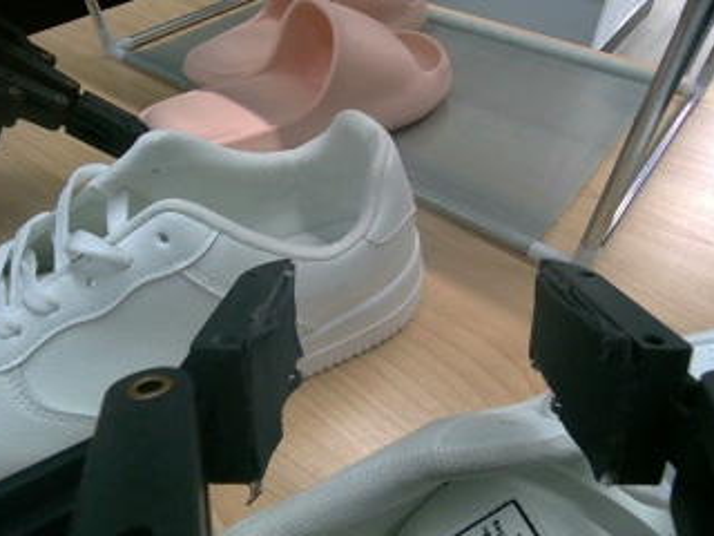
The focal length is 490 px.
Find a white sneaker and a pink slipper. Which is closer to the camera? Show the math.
White sneaker: pixel (81, 309), depth ≈ 17.2 cm
Pink slipper: pixel (346, 65), depth ≈ 32.9 cm
Comparison: 17.2 < 32.9
Closer: white sneaker
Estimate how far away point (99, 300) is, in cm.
17.2
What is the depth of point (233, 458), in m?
0.077
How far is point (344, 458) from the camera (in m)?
0.213
